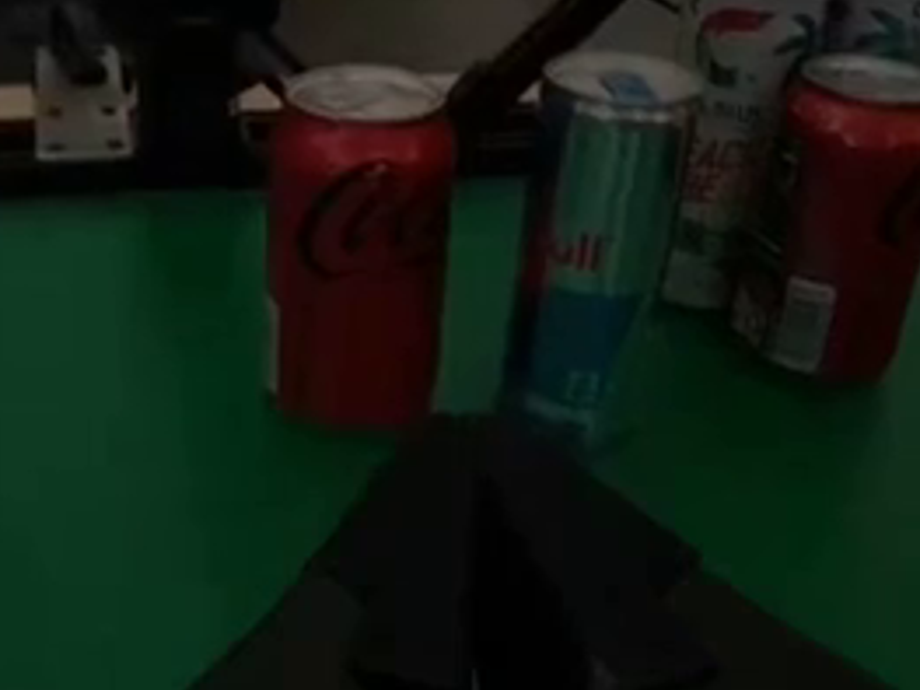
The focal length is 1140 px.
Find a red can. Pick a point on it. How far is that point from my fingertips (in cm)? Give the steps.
Where the fingertips would meet: pixel (452, 471), depth: about 11.0 cm
Red can: pixel (365, 141), depth: about 36.3 cm
Forward = object depth - fingertip depth = 36.3 - 11.0 = 25.3 cm
Right of the fingertips: about -0.4 cm
Down from the fingertips: about -6.1 cm
Distance = sqrt(forward^2 + right^2 + down^2) = sqrt(25.3^2 + (-0.4)^2 + (-6.1)^2) = 26.0 cm
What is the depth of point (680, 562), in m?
0.073
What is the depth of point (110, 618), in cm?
33.3
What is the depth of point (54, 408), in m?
0.422
